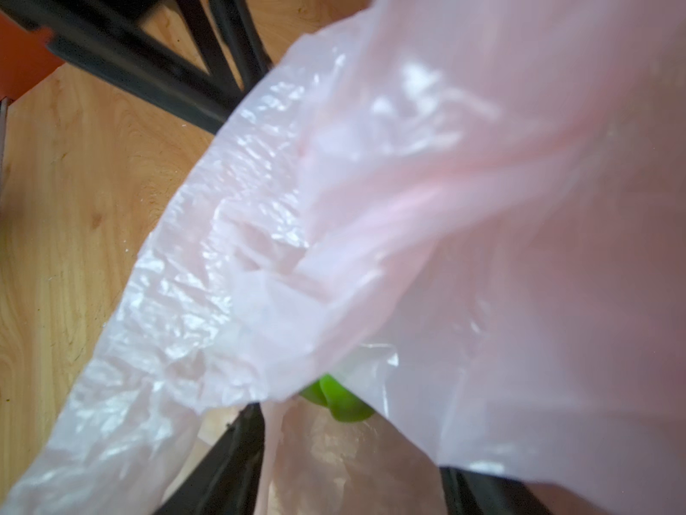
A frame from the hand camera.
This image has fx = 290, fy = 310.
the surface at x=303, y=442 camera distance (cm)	13.9
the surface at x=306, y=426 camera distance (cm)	14.2
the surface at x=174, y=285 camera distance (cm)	9.2
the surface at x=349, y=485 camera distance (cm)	12.7
